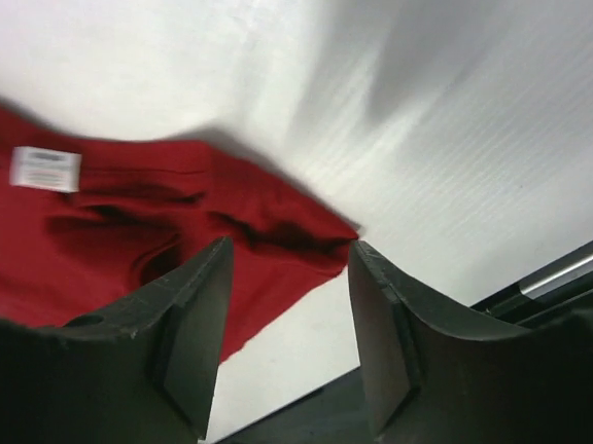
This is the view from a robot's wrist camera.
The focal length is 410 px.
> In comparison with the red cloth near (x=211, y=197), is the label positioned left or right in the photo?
left
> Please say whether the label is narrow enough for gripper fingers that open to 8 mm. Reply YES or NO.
NO
